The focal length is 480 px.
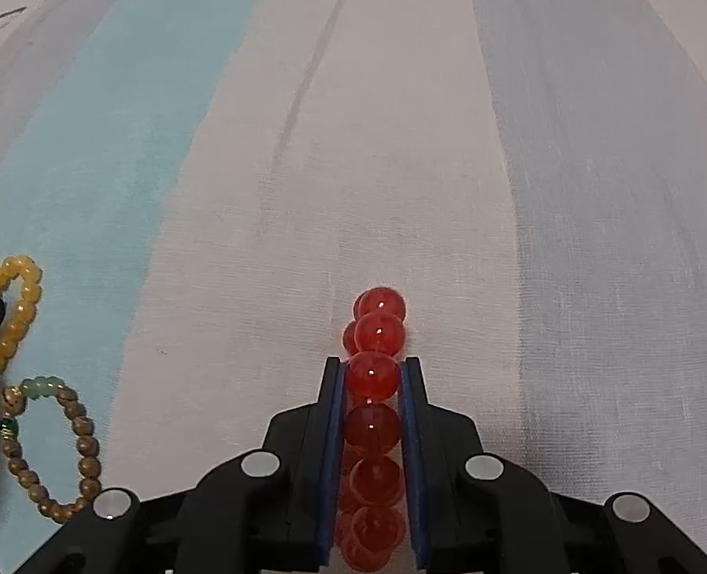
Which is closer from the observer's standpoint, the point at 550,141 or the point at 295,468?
the point at 295,468

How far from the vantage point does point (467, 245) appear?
181 mm

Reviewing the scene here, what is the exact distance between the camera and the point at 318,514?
0.232 feet

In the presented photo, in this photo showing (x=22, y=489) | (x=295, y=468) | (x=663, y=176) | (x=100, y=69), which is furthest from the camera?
(x=100, y=69)

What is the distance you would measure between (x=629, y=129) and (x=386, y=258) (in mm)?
143

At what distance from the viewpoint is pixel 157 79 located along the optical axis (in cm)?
25.5

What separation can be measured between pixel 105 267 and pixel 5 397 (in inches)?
3.01

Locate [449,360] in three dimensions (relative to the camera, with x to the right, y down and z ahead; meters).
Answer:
(0.033, 0.026, 0.162)

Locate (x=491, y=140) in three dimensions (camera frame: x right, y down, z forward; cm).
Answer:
(6.3, -6.6, 20.4)

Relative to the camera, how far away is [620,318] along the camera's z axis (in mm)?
161

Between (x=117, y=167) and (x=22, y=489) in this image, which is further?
(x=117, y=167)

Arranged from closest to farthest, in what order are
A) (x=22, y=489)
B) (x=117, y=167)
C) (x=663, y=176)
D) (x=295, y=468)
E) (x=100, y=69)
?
(x=295, y=468) < (x=22, y=489) < (x=663, y=176) < (x=117, y=167) < (x=100, y=69)

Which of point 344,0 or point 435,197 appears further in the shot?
point 344,0

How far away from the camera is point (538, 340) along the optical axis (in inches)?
6.37

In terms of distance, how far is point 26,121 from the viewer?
0.258 m

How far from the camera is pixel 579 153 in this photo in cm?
19.7

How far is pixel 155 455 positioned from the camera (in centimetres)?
15.8

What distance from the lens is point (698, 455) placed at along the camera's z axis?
0.135m

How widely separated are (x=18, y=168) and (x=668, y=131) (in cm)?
37.2

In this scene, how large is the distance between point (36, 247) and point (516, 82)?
262 millimetres

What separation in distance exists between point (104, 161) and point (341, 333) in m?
0.163

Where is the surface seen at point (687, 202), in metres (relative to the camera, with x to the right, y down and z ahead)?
(0.154, -0.037, 0.180)

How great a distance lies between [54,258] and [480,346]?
0.196 m
